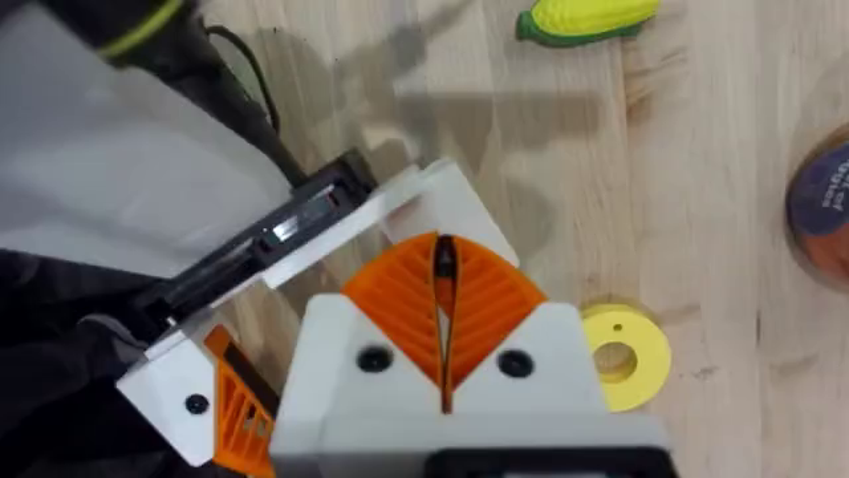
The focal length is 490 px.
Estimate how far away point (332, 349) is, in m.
0.136
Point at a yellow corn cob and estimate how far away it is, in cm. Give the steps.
Location: (583, 20)
Edges: (516, 23), (642, 23)
Size in the image = 642 - 516 = 126 px
Physical size ~ 8.2 cm
Depth = focal length * physical size / size in the image = 490 * 8.2 / 126 = 31.9 cm
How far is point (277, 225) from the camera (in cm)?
17.7
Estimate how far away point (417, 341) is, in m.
0.146
